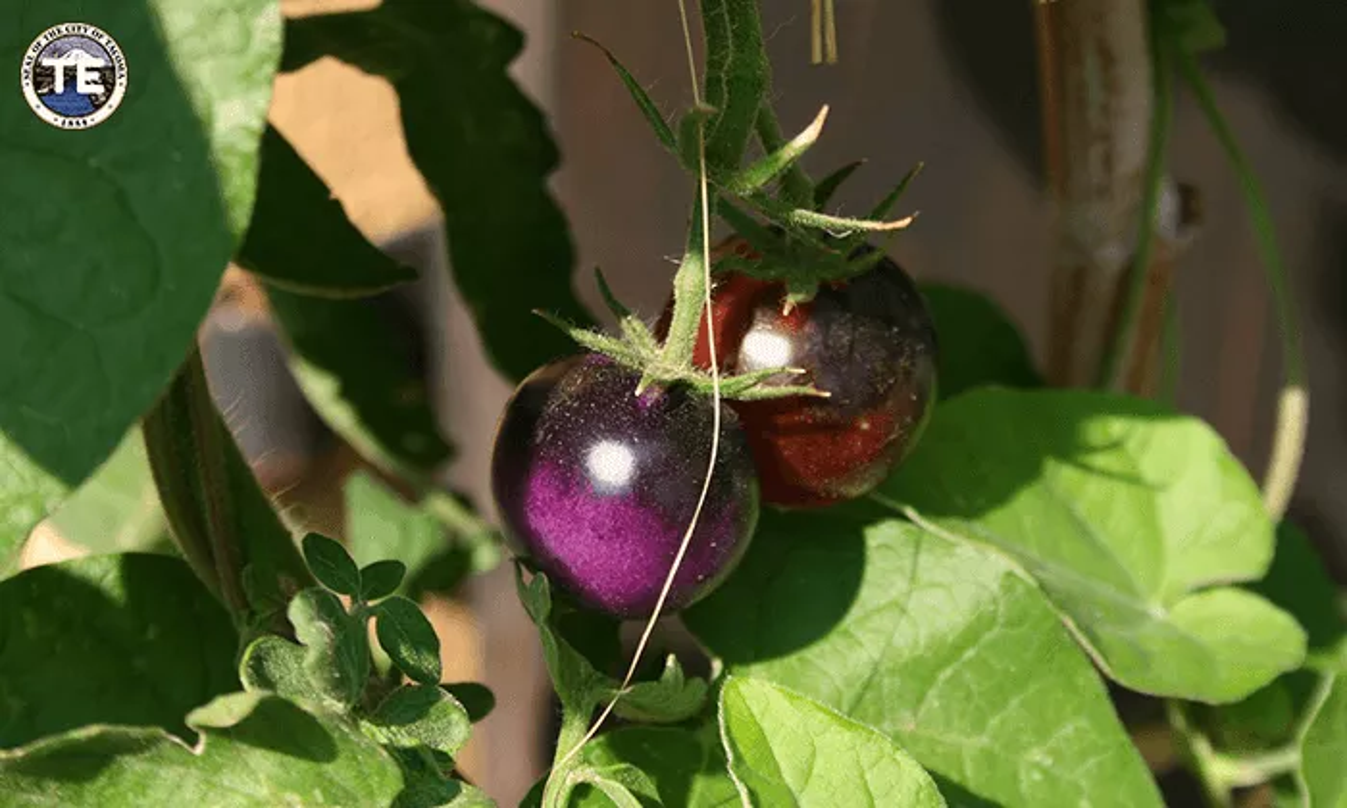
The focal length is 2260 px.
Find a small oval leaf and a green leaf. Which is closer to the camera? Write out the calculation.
Small oval leaf: pixel (408, 639), depth ≈ 26.8 cm
Green leaf: pixel (1113, 531), depth ≈ 36.1 cm
Depths: 26.8 < 36.1
Closer to the camera: small oval leaf
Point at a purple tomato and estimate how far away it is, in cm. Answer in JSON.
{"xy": [620, 485], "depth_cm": 27.5}
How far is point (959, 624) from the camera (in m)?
0.313
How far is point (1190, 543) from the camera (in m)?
0.365
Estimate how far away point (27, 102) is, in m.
0.241
